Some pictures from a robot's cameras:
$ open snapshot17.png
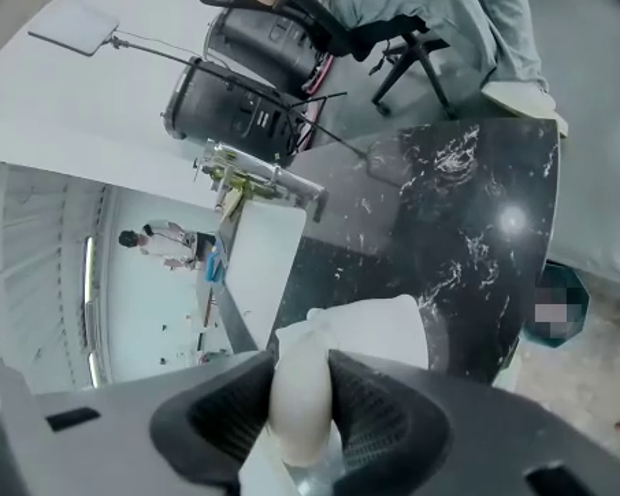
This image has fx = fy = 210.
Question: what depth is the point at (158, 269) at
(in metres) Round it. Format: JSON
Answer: {"result_m": 3.8}

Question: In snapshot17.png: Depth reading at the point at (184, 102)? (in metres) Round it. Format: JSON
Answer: {"result_m": 1.1}

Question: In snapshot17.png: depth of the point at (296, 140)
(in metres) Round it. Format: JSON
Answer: {"result_m": 1.5}

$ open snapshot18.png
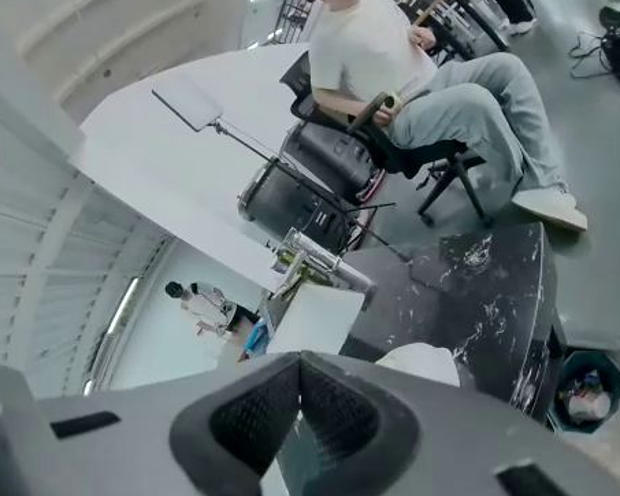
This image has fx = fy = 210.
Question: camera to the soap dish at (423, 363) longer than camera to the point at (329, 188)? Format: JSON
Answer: {"result": false}

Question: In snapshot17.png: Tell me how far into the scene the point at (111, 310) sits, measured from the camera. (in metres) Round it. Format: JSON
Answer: {"result_m": 3.3}

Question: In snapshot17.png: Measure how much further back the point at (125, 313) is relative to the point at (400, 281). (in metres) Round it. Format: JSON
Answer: {"result_m": 3.3}

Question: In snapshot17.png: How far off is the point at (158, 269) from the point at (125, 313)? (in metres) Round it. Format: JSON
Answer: {"result_m": 1.3}

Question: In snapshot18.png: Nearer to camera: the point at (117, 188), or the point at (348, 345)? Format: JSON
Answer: {"result": "point at (348, 345)"}

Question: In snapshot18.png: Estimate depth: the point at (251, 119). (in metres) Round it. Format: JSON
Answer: {"result_m": 2.3}

